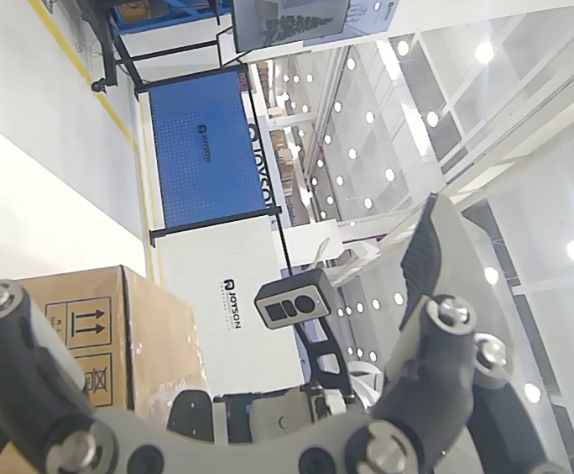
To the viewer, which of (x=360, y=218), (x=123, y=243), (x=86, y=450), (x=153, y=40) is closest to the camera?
(x=86, y=450)

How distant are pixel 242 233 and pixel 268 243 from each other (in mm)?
220

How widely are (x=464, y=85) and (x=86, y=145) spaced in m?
4.686

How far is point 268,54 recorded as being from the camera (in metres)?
3.373

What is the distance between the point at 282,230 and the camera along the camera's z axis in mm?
3431

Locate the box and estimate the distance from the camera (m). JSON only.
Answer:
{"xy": [115, 335], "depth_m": 0.274}

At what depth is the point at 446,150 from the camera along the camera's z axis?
5743mm

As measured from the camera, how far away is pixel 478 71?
496.2 cm

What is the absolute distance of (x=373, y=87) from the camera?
6165 mm

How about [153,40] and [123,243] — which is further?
[153,40]

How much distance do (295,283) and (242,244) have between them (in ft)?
9.638

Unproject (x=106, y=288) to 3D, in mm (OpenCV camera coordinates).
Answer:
(-129, 38, 281)

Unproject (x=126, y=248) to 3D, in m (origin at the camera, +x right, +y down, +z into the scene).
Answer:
(-0.335, 0.026, 0.817)

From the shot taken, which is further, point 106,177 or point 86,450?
point 106,177

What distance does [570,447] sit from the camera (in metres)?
5.564

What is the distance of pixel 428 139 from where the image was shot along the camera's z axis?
5905 mm

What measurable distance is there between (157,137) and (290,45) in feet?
4.687

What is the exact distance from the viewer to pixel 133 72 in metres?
3.262
